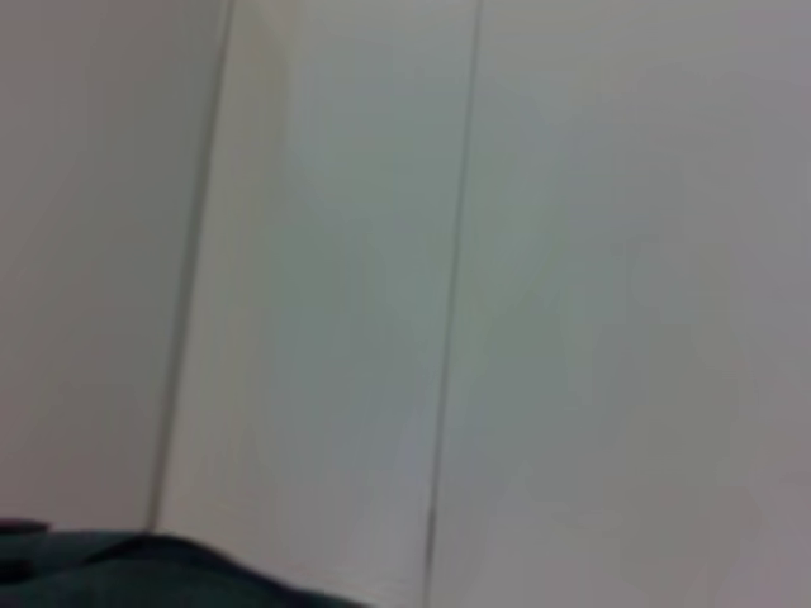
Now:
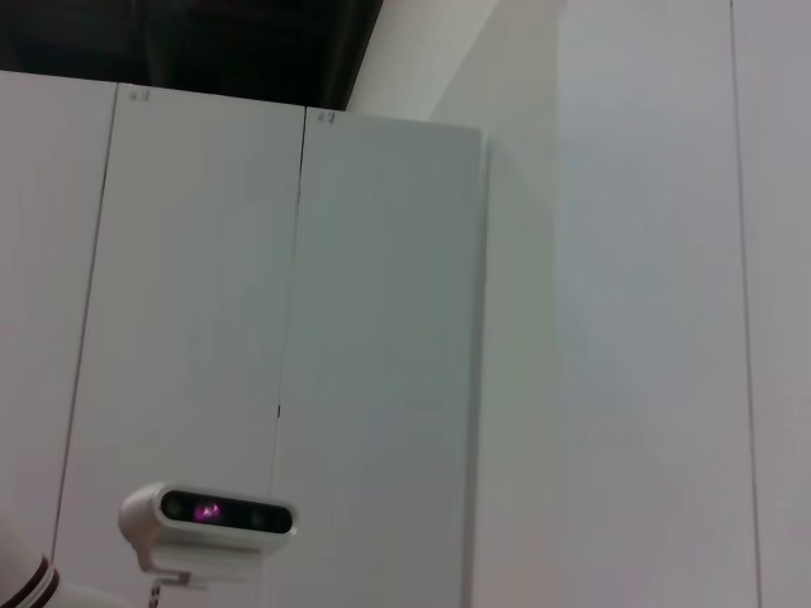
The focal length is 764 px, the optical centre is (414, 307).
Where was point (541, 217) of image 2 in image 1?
[277, 77]
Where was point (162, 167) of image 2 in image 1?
out of view
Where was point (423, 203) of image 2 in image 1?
[146, 41]
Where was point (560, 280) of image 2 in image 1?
[288, 143]
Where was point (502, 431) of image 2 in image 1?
[210, 301]
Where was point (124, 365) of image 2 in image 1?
out of view
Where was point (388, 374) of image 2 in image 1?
[85, 228]
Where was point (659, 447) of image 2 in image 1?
[363, 315]
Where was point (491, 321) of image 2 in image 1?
[211, 185]
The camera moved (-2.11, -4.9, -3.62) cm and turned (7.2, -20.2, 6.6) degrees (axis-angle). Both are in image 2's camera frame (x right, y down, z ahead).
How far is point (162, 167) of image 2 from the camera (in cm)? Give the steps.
Match in image 1: out of view, so can't triangulate
Depth by eye ≈ 145.5 cm
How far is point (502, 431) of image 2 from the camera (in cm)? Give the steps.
Match in image 1: (210, 301)
Lens distortion: small
With the camera's turn undone = (210, 301) rotated by (-7.2, 20.2, -6.6) degrees = (490, 405)
Shift in y = 405 - 431 = -26 px
Pixels from centre = 405 - 307 = 98 px
Depth = (focal length * move down - pixels from centre * move ahead) / shift = (764 * (-4.9) - 98 * (-3.62)) / (-26) = (-3743.6 - (-354.76)) / (-26) = -3388.84 / (-26) = 130.3 cm
